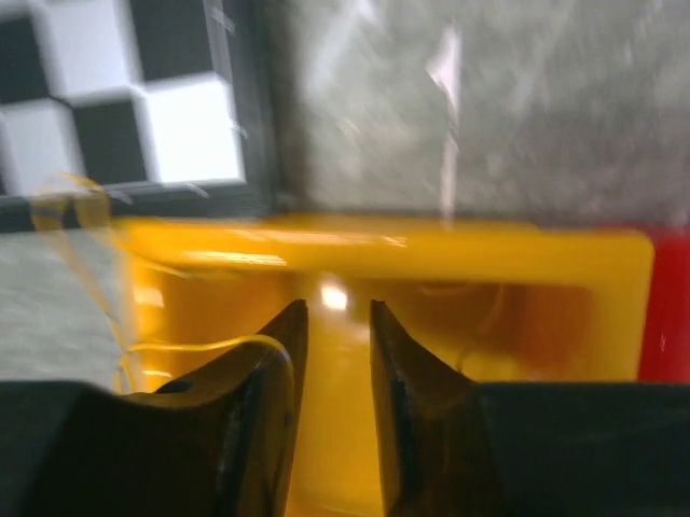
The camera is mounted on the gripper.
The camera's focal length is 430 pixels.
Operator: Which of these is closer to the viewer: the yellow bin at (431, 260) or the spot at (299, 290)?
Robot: the yellow bin at (431, 260)
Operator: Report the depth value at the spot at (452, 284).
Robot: 6.6 inches
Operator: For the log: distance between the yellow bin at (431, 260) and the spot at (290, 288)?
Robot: 3.9 inches
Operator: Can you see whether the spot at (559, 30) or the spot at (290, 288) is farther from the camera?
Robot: the spot at (290, 288)
